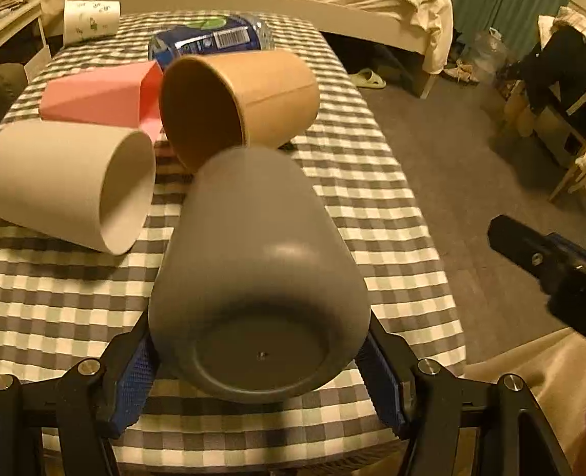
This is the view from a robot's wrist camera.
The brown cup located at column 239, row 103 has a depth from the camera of 15.1cm.
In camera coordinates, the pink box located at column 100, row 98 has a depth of 17.0cm.
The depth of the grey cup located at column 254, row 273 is 7.6cm.
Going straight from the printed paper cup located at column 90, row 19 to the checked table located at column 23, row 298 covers 36.3cm.
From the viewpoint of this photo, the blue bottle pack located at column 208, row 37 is 22.1cm away.
